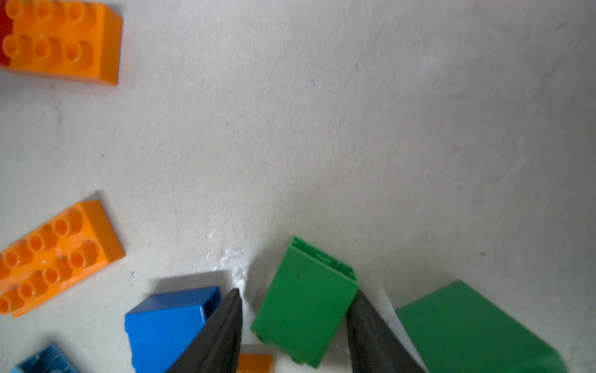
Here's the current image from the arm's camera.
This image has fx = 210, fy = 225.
What's the camera's distance to the blue brick @ 167,323? -> 9.2 centimetres.
How far is the point at 444,277 located from the green brick @ 306,315? -> 6.3 centimetres.
Depth of the green brick @ 306,315 from the viewer? -> 8.5 centimetres.
For this image, determine the depth of the point at 446,135. -> 8.9 centimetres.
I want to know how far the point at 444,277 is from the camera. -> 9.2 centimetres.
distance from camera to the point at 489,83? -> 8.6 centimetres.
Quick sanity check: the point at 342,190 more than 6 centimetres out from the camera? -> Yes.
